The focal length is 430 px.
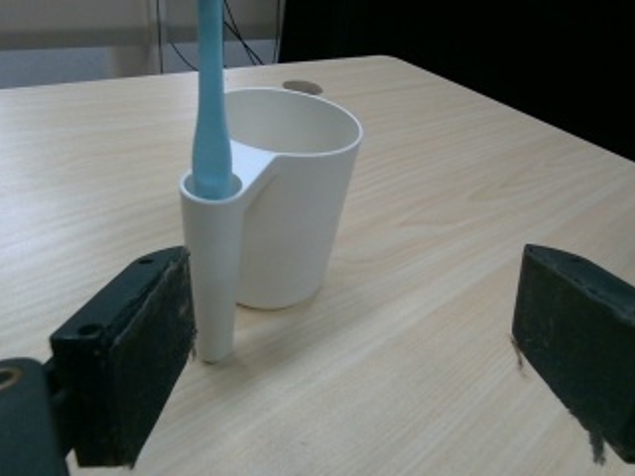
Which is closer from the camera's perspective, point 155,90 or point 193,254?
point 193,254

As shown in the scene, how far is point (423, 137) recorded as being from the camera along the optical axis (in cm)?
45.4

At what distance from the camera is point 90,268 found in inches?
9.42

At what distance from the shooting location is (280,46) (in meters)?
1.63

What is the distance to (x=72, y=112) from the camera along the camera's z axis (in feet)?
1.25

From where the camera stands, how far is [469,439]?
19.5cm

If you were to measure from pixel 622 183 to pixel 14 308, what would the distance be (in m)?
0.53

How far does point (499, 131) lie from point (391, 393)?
39.7cm

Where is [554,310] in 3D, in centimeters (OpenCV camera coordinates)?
(4.6, 1.4, 8.3)

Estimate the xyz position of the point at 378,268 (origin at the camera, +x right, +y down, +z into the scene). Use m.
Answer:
(0.039, 0.020, 0.277)

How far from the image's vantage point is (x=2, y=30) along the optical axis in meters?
1.25

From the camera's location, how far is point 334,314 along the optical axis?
24.1cm

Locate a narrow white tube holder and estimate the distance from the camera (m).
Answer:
[211, 268], 0.159 m

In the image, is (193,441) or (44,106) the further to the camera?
(44,106)

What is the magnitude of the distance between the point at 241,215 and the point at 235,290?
0.130 ft

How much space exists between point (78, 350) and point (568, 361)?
8.4cm

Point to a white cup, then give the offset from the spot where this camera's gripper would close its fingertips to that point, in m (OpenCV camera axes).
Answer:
(292, 189), offset (-0.021, -0.028, 0.069)

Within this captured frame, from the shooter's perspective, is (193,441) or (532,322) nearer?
(532,322)

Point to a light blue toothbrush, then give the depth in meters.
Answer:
(211, 110), 0.123 meters

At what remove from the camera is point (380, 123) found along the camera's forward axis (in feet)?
1.53
